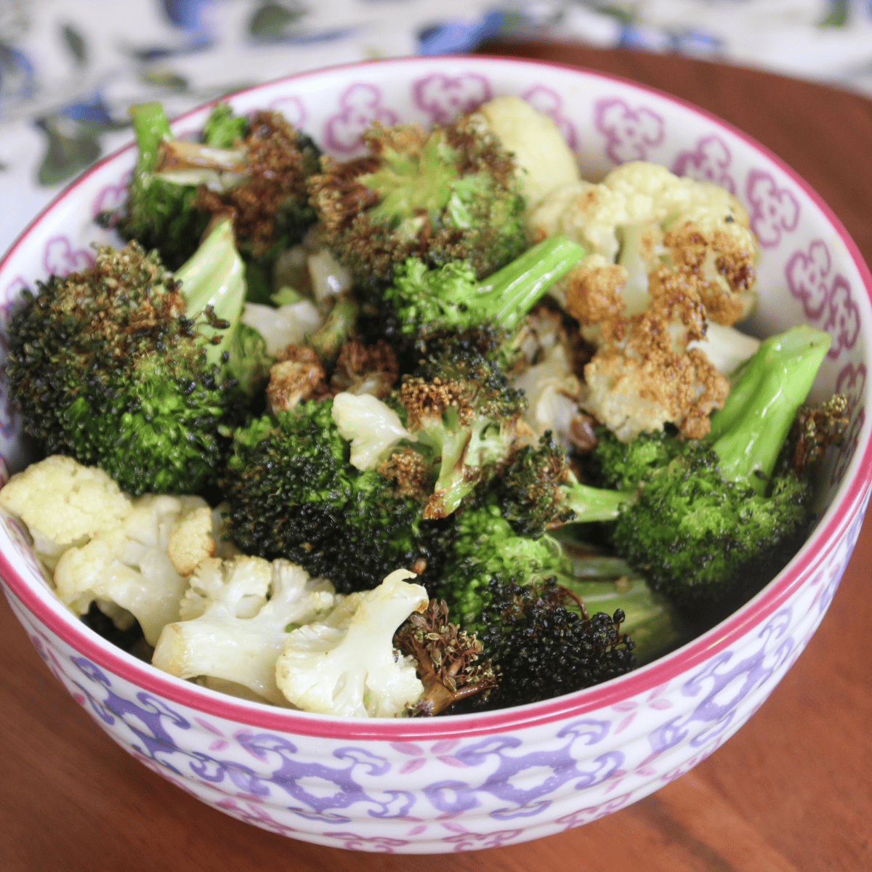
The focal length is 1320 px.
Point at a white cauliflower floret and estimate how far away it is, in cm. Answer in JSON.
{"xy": [660, 235], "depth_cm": 24.0}
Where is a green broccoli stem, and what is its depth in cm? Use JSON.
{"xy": [766, 402], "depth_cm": 22.4}
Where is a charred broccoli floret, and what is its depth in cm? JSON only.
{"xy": [134, 365], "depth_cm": 21.5}
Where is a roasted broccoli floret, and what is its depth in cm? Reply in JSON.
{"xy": [729, 489], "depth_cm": 21.6}
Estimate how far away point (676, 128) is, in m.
0.258
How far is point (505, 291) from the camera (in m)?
0.230
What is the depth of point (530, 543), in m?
0.213
